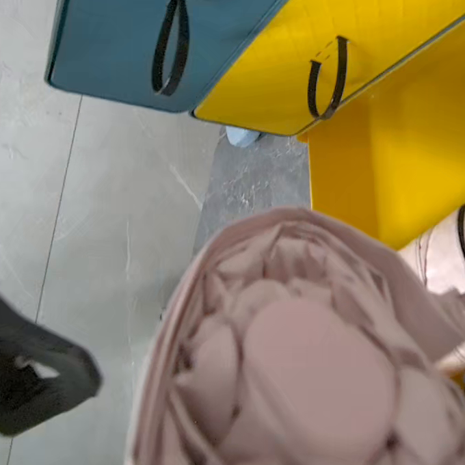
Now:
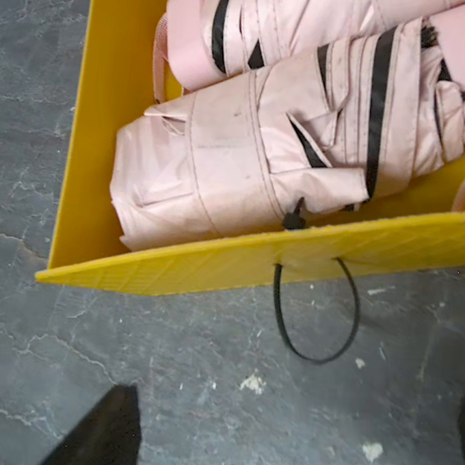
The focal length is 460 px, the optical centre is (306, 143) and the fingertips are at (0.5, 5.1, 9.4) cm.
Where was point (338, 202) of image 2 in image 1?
out of view
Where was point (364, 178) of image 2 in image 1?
out of view
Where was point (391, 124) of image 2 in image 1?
out of view
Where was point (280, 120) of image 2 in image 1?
[443, 295]
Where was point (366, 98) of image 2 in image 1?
out of view
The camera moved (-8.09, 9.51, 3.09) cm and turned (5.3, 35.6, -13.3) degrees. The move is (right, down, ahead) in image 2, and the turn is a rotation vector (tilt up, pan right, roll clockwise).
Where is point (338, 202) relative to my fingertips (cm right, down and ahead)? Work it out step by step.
Match in image 1: out of view, so can't triangulate
Estimated depth ≈ 16.7 cm
Right of the camera = (x − centre x) × depth / focal length = (338 − 306) × 16.7 / 460 = 1.2 cm
Down from the camera = (y − centre y) × depth / focal length = (202 − 143) × 16.7 / 460 = 2.1 cm
Offset = (right, down, depth) − fingertips = (1.2, 2.1, 16.7) − (0.5, 5.1, 9.4) = (0.7, -3.0, 7.3) cm
Between the fingers? no
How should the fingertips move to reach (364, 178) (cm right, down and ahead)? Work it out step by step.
Match in image 1: out of view, so can't triangulate
Estimated depth ≈ 17.0 cm
Right of the camera = (x − centre x) × depth / focal length = (364 − 306) × 17.0 / 460 = 2.1 cm
Down from the camera = (y − centre y) × depth / focal length = (178 − 143) × 17.0 / 460 = 1.3 cm
Offset = (right, down, depth) − fingertips = (2.1, 1.3, 17.0) − (0.5, 5.1, 9.4) = (1.6, -3.8, 7.6) cm
Between the fingers? no
